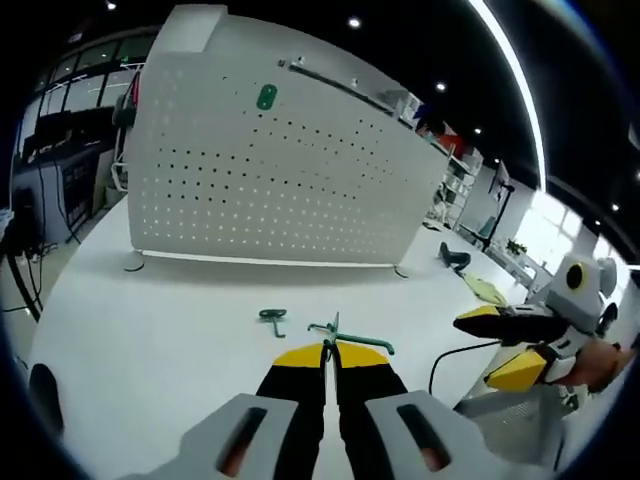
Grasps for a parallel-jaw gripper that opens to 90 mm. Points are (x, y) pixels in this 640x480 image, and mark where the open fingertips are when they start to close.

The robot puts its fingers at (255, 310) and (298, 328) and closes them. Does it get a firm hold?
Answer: No

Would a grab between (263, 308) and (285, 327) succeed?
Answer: Yes

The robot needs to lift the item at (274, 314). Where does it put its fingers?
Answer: [[255, 314], [288, 321]]

